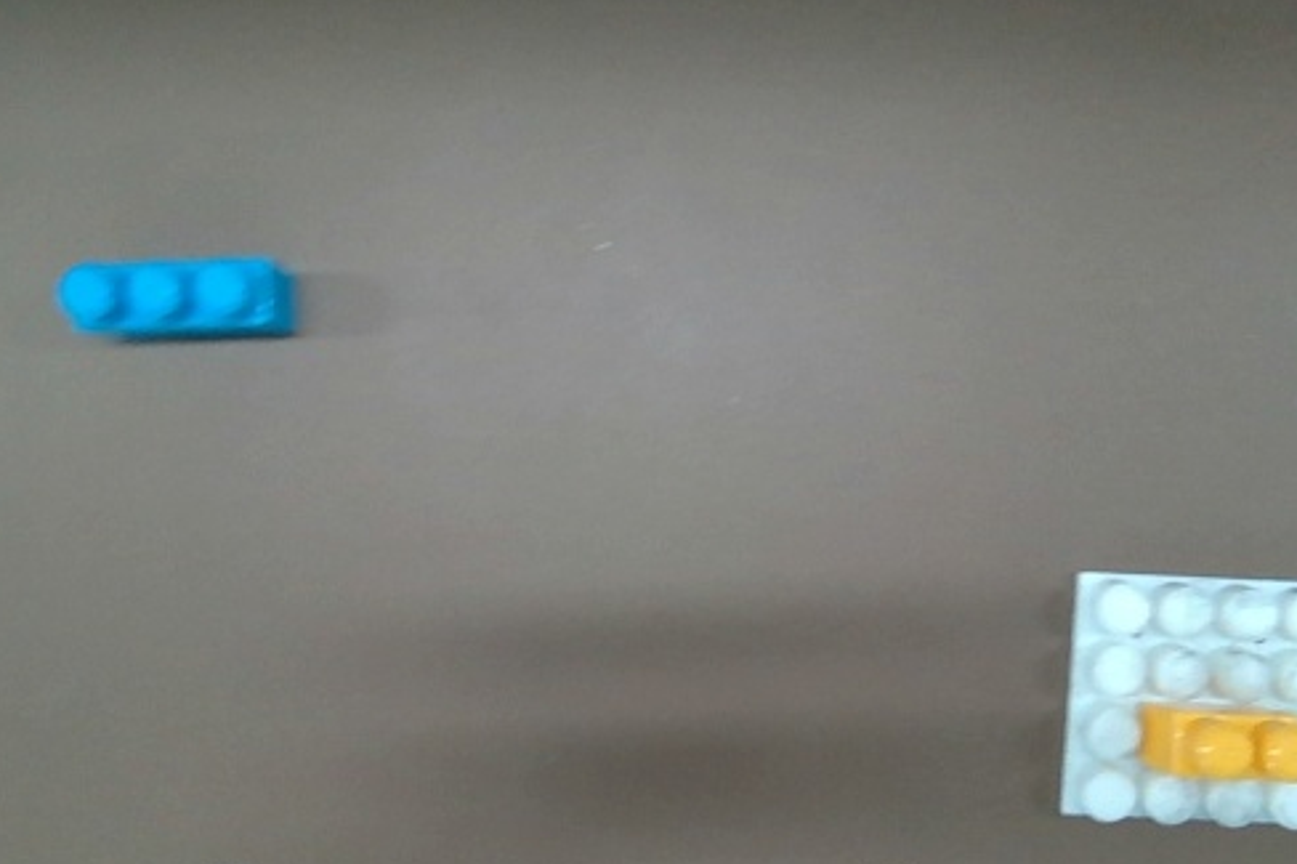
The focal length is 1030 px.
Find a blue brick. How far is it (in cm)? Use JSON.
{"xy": [203, 296], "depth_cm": 48.2}
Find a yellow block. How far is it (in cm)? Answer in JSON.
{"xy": [1199, 743], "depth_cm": 48.3}
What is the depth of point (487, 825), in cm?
54.3
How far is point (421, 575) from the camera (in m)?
0.534
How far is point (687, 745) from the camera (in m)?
0.538
